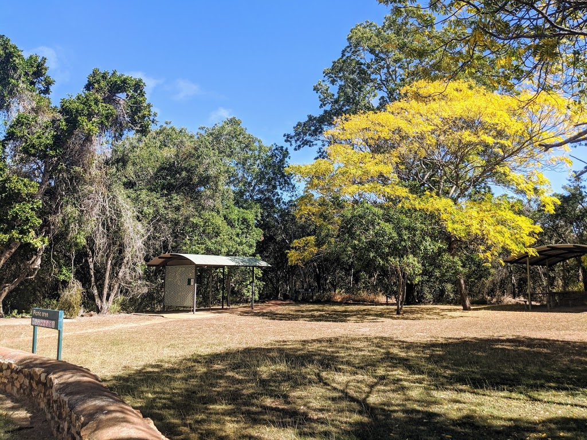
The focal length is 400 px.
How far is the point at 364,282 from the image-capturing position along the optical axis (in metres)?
24.7

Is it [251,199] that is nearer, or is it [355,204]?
[355,204]

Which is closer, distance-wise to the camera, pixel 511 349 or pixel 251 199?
pixel 511 349

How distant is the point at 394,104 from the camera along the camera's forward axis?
1595 cm

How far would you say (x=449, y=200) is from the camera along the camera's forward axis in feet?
46.0

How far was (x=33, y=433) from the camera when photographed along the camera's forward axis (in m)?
3.98

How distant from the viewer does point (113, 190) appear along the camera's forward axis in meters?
15.9

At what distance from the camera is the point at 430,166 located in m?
18.2

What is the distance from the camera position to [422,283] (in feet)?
73.7

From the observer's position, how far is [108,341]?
29.5 feet

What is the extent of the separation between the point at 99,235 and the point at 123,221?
991 mm

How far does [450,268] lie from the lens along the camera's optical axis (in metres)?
14.0

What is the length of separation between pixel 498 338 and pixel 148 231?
14.4m

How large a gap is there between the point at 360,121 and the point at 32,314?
42.8 feet

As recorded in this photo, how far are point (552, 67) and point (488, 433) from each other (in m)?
5.55

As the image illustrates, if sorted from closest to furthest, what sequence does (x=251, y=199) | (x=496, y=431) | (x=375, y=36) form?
1. (x=496, y=431)
2. (x=375, y=36)
3. (x=251, y=199)

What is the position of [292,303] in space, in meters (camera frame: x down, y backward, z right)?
(4.78, -23.22, -0.05)

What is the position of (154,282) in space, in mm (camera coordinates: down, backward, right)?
(2940, -19141, -6570)

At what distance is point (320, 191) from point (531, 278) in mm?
14711

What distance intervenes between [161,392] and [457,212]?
37.7ft

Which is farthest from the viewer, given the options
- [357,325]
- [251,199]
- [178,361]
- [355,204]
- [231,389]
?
[251,199]

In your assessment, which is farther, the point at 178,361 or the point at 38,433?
the point at 178,361

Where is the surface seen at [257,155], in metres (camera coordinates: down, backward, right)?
(-4.34, -27.27, -2.41)
